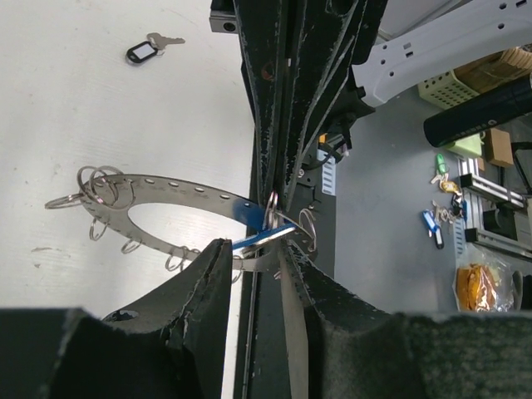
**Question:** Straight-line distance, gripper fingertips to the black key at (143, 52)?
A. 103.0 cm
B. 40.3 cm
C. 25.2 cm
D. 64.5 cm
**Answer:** B

